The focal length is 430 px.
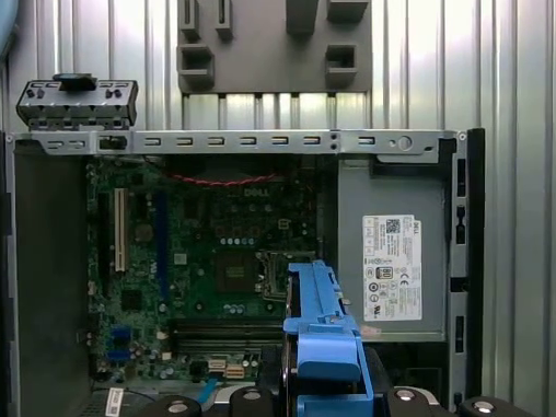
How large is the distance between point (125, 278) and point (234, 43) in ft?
0.906

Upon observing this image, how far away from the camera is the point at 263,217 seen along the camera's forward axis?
45.6cm

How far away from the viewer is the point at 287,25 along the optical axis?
0.440 meters

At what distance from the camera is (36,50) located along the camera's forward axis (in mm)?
478

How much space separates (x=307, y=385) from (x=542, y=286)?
452mm

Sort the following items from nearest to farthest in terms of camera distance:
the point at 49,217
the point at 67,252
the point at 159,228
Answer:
the point at 49,217
the point at 67,252
the point at 159,228

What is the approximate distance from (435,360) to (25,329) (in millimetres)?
308

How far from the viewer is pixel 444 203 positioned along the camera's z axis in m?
0.307

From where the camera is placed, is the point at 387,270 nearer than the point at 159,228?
Yes

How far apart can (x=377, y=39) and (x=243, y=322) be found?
1.105 feet

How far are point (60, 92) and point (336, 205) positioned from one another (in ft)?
0.774

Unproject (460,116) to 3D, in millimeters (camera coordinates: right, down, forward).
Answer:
(200, -101, 464)

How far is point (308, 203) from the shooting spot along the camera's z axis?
0.453 m

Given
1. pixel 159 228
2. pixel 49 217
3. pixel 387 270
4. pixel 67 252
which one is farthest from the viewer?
pixel 159 228

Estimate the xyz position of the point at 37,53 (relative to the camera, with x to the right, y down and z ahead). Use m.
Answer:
(-0.264, -0.171, 0.478)

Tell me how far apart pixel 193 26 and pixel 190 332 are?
0.316m

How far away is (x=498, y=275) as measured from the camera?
47.0cm

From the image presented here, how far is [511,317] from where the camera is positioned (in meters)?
0.472

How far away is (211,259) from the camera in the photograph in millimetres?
460

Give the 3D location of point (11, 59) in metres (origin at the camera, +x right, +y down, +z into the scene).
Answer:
(-0.293, -0.164, 0.479)

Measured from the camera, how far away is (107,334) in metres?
0.469

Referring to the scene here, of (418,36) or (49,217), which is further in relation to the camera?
(418,36)
